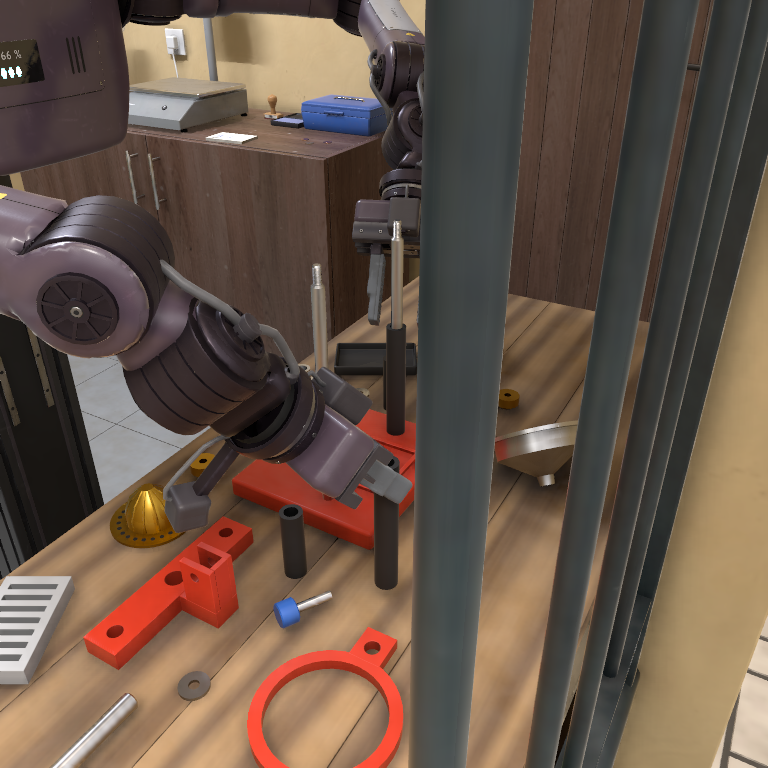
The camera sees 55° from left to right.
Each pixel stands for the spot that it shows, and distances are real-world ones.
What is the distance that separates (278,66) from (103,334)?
2346 millimetres

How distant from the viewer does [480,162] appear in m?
0.094

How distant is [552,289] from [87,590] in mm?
1947

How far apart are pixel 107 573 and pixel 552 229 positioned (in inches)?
74.44

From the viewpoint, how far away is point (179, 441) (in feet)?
7.290

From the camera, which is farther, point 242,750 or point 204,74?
point 204,74

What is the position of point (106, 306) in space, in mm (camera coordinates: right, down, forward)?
(-141, -39, 373)

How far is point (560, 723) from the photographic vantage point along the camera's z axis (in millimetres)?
327

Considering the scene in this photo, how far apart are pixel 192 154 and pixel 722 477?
1905 mm

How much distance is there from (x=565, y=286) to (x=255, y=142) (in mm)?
1046

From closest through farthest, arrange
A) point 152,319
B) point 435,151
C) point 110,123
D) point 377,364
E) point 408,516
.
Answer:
point 435,151 → point 152,319 → point 408,516 → point 110,123 → point 377,364

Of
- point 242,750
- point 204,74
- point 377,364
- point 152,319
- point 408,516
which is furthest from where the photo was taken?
point 204,74

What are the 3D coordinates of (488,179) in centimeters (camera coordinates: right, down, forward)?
(1.4, -2.7, 9.6)

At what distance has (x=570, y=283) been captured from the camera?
2.323 meters

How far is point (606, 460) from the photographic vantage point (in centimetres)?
25.2

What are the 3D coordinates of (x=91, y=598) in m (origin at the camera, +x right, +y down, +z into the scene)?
(-0.259, 0.190, 0.650)

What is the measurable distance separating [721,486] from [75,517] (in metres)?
1.002

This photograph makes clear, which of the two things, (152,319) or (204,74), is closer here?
(152,319)

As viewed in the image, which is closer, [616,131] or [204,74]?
[616,131]

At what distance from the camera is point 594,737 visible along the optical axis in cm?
58.7

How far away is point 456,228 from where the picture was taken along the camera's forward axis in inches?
3.90

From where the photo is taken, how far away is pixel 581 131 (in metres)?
2.101

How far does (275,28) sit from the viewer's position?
2414mm
